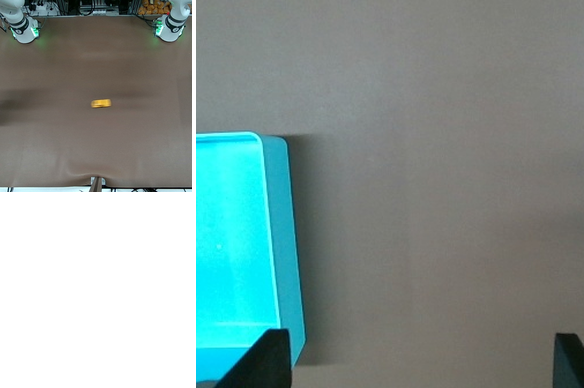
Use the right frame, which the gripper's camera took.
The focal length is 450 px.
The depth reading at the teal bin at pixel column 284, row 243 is 60.4 cm.
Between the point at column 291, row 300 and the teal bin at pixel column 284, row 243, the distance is 8.1 cm.
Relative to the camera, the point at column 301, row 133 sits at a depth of 62.3 cm.
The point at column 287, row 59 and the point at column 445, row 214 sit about 29.3 cm from each other.
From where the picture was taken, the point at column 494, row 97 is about 57.7 cm away.
